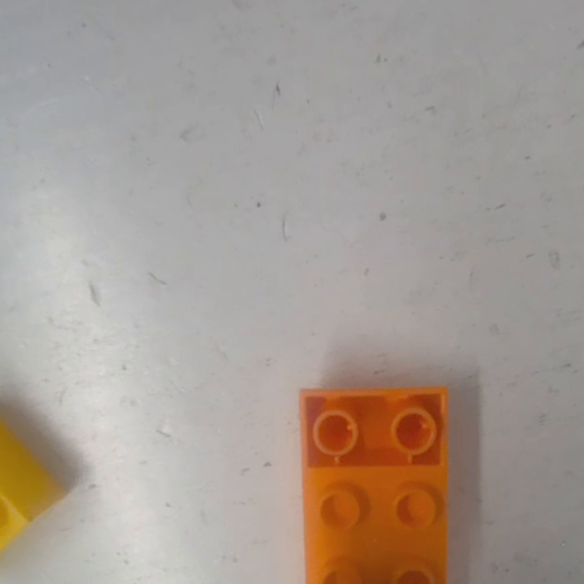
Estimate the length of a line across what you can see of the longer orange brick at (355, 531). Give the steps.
Real size ~ 3.1 cm
Endpoints: (303, 531), (448, 531)
Size in pixels = 448 - 303 = 145 px
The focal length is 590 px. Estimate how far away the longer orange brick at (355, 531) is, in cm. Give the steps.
Distance = focal length * real size / size in pixels = 590 * 3.1 / 145 = 12.6 cm
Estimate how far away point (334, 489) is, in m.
0.12
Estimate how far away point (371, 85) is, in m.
0.13
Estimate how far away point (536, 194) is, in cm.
13.5
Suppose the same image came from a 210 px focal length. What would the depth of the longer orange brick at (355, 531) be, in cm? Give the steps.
Distance = focal length * real size / size in pixels = 210 * 3.1 / 145 = 4.5 cm
